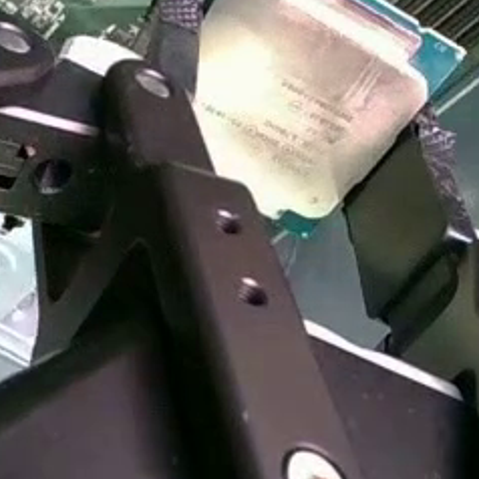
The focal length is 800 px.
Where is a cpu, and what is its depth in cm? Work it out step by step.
Location: (312, 61)
Edge pixels: (200, 29), (390, 147)
Apparent size = √((390 − 200)² + (147 − 29)²) = 224 px
Real size ≈ 4.2 cm
Depth = focal length × real size / apparent size = 800 × 4.2 / 224 = 15.0 cm
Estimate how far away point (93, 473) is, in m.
0.061
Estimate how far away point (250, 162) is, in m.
0.154
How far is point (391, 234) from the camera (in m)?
0.142
